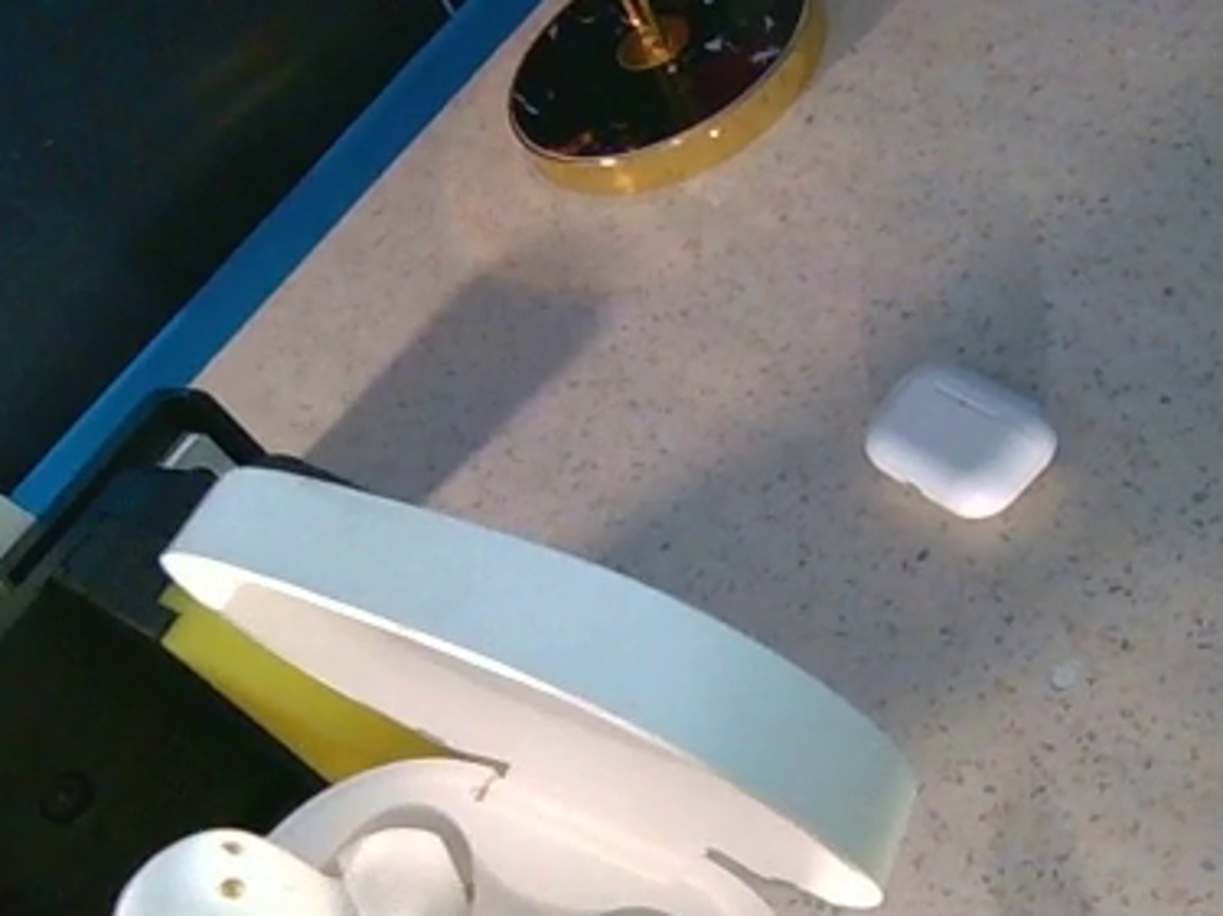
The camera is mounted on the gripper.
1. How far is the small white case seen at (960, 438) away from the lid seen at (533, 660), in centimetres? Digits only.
34.6
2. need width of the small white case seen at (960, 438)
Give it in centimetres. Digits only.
5.6
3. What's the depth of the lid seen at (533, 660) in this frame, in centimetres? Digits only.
8.8
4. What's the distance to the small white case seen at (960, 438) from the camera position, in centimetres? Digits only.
41.2
